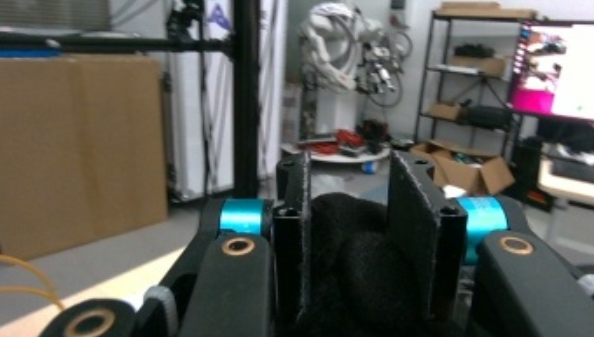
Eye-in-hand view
Question: Point to the black cloth.
Answer: (362, 287)

Question: what depth is the surface at (386, 159) at
Answer in m.
Answer: 3.3

